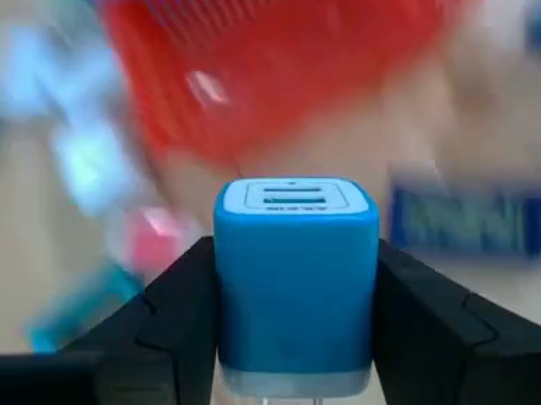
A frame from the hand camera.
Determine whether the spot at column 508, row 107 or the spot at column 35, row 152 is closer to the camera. the spot at column 508, row 107
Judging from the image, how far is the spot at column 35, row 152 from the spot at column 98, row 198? 9.5 centimetres
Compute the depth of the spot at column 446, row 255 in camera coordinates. 20.8 centimetres
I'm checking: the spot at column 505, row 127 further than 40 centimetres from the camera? no
